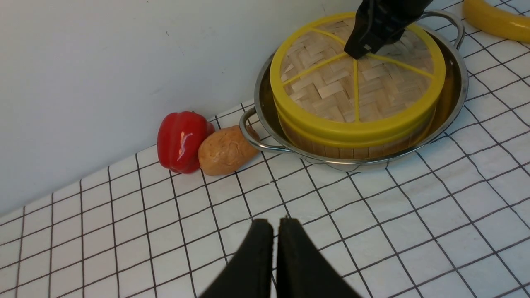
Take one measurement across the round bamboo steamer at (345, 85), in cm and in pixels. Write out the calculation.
True span: about 21.0 cm
Endpoints: (270, 72), (437, 102)
Span in pixels = sqrt((437 - 270)^2 + (102 - 72)^2) = 170 px
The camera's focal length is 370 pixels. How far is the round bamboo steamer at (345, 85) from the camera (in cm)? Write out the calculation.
Distance from the camera = focal length * true span / span in pixels = 370 * 21.0 / 170 = 45.7 cm
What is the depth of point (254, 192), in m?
0.507
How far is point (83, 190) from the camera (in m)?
0.576
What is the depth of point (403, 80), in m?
0.450
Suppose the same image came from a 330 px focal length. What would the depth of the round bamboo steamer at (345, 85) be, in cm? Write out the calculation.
Distance from the camera = focal length * true span / span in pixels = 330 * 21.0 / 170 = 40.8 cm
